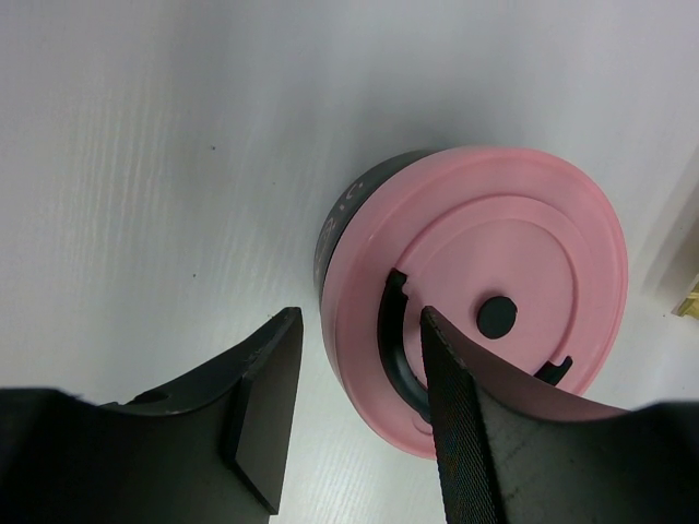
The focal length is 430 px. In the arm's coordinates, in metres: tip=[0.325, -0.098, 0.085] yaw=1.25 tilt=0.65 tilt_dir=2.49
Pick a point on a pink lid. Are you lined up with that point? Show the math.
Pink lid: pixel (478, 224)
Where the gripper would land, going straight down: (357, 317)
Gap right in the image ≈ 0.043 m
Gap up in the image ≈ 0.031 m
Image right, in the arm's axes = (cos(yaw), sin(yaw)) = (cos(1.25), sin(1.25)) = (0.315, 0.949)
Image up, in the arm's axes = (-sin(yaw), cos(yaw)) = (-0.949, 0.315)
Move = gap right × image right + gap up × image up = 0.043 × (0.315, 0.949) + 0.031 × (-0.949, 0.315) = (-0.016, 0.051) m
Goal = tip + move = (0.325, -0.098) + (-0.016, 0.051) = (0.309, -0.047) m
Length of the move = √((-0.016)² + 0.051²) = 0.053 m
Lined up (within 0.02 m)? 0.053 ≥ 0.02, so no
